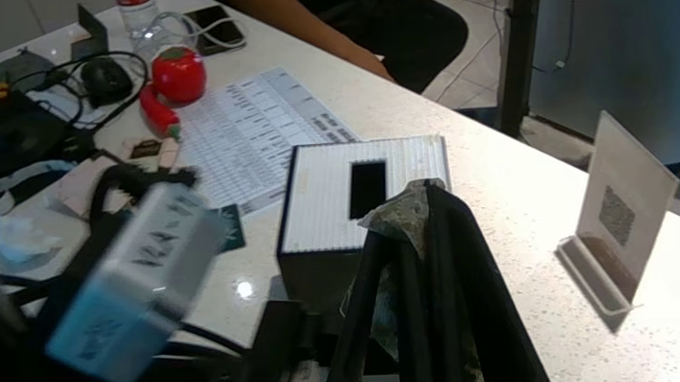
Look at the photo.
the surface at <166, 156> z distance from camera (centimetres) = 78.6
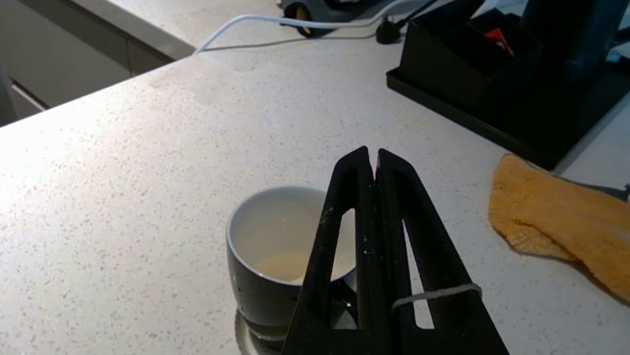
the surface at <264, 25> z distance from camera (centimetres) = 79.8
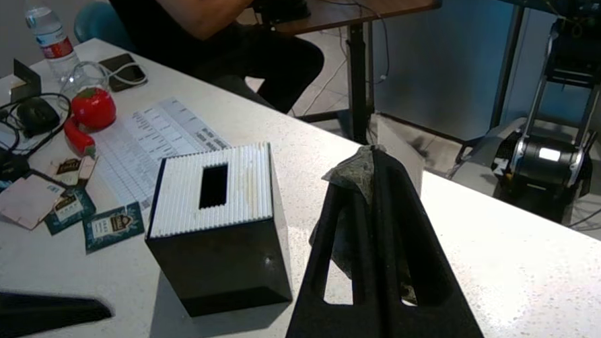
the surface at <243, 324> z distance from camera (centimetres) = 53.0
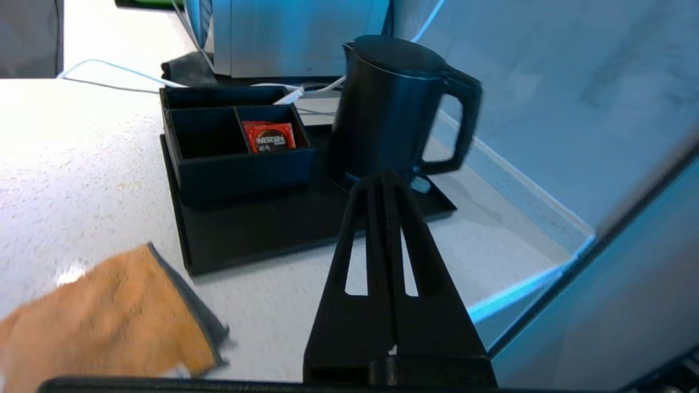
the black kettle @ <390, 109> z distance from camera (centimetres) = 41.9
